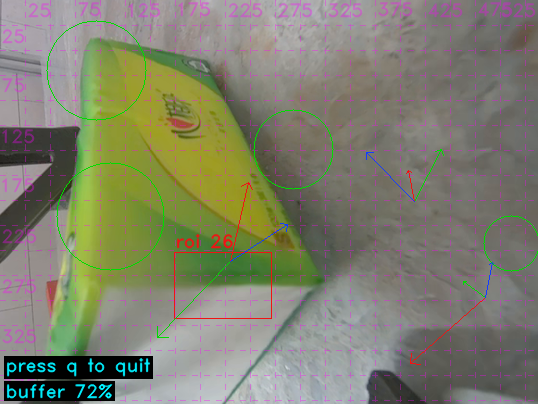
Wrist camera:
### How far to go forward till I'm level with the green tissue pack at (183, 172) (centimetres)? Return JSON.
{"result_cm": 3.5}

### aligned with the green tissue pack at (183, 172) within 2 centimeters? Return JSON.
{"result": false}

